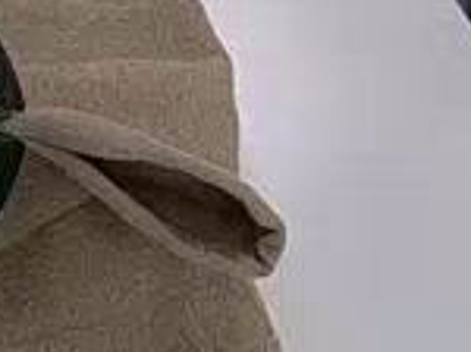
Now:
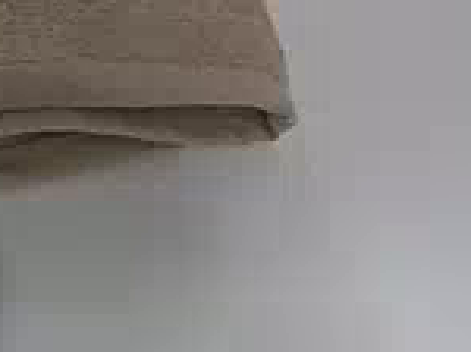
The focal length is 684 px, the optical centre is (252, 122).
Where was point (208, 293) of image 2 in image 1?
out of view
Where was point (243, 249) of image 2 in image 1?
out of view
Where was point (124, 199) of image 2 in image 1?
out of view
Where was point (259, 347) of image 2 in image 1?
out of view
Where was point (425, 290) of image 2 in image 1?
out of view
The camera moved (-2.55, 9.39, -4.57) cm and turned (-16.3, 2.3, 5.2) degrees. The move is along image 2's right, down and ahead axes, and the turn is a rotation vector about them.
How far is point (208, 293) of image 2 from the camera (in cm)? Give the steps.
Match in image 1: out of view, so can't triangulate
Depth ≈ 27.4 cm
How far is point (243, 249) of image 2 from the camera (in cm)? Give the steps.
Match in image 1: out of view, so can't triangulate
Depth ≈ 28.9 cm
